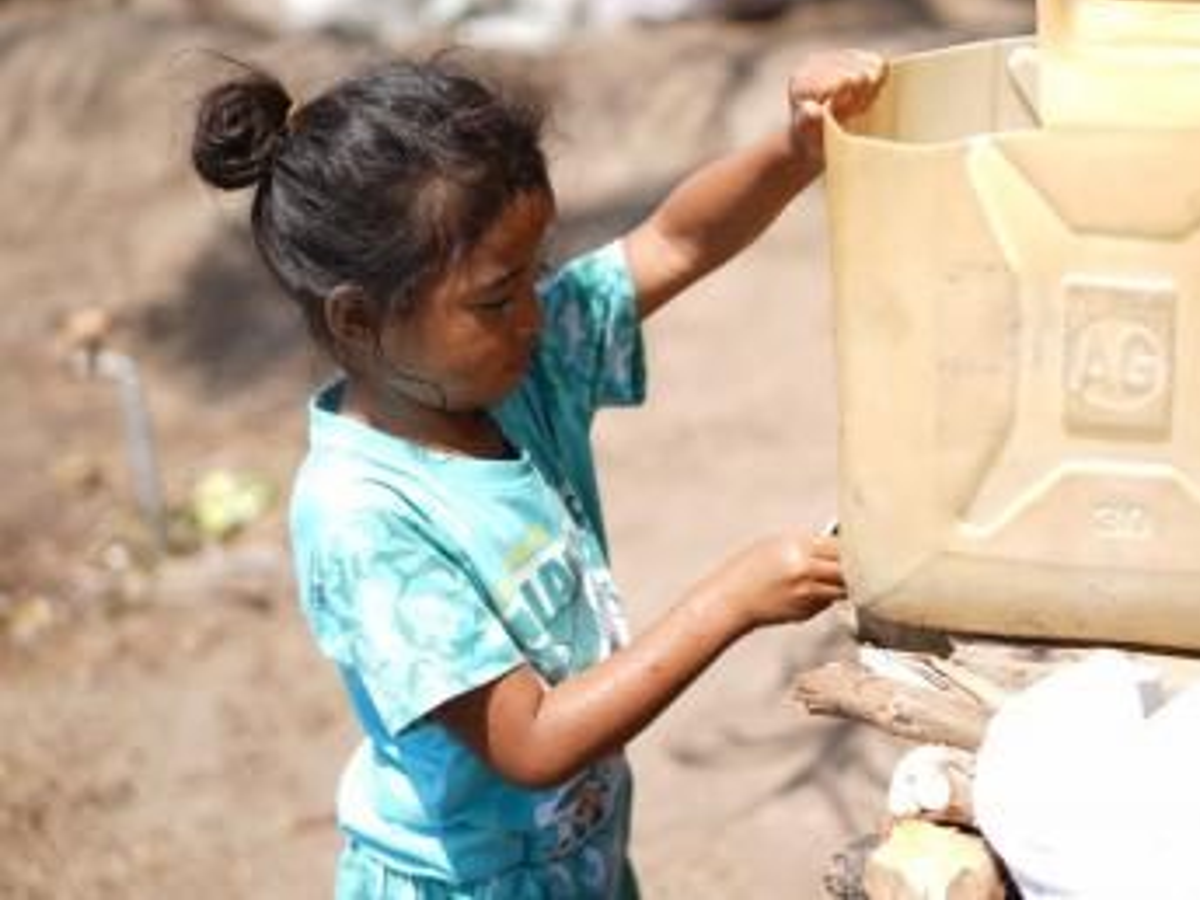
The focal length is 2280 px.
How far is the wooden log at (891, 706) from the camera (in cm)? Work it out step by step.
Endpoints: (797, 678), (984, 729)
Physical size: about 15.1 cm
Size in the image = sqrt((984 - 797)^2 + (729 - 678)^2) = 194 px
Distance = focal length * physical size / size in the image = 2280 * 15.1 / 194 = 177.5 cm
